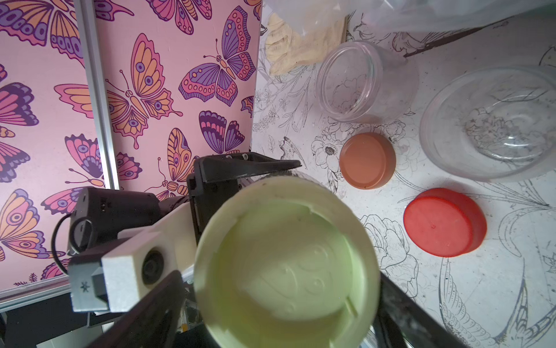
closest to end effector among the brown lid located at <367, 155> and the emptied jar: The emptied jar.
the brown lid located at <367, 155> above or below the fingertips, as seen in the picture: Above.
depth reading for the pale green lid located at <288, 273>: 9 centimeters.
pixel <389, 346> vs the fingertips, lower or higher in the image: Lower.
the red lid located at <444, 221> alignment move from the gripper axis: Right 19 centimeters and down 5 centimeters.
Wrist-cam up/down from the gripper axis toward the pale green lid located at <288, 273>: Up.
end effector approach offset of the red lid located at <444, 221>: 11 centimeters.
